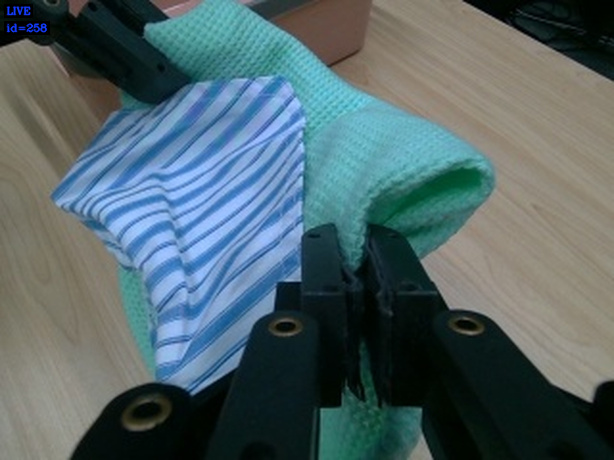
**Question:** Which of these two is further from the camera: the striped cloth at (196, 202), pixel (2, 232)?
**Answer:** pixel (2, 232)

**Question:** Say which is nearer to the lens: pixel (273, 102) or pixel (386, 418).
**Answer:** pixel (386, 418)

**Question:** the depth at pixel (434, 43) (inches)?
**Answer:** 16.1 inches

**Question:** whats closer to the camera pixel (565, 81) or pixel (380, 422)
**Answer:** pixel (380, 422)

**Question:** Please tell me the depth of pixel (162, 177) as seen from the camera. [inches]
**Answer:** 6.0 inches

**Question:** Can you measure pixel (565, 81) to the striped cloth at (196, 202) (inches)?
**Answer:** 15.1 inches

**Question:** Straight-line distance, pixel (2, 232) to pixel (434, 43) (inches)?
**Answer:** 15.8 inches

